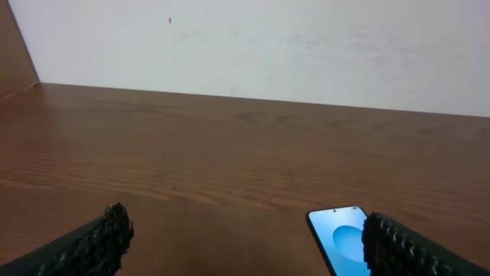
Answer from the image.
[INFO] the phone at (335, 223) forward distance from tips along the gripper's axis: 15.3 cm
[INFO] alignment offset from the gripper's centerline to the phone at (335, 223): Right by 10.7 cm and down by 15.1 cm
